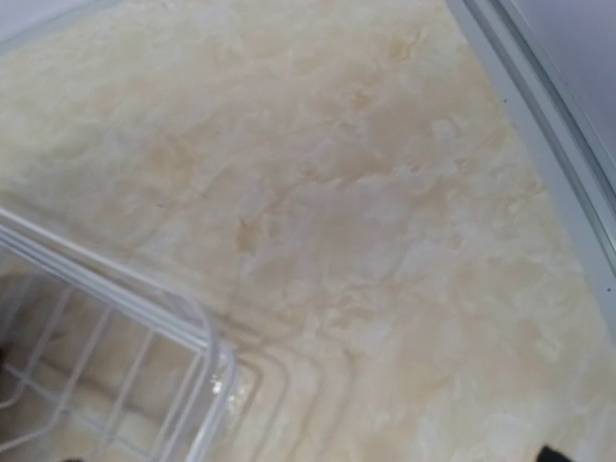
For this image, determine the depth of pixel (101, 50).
35.8 centimeters
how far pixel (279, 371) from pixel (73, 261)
15.0 centimeters
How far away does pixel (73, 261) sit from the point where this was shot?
29.7 centimeters
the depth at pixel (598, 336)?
24.3 centimeters
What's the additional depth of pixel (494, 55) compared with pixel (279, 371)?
5.4 centimeters
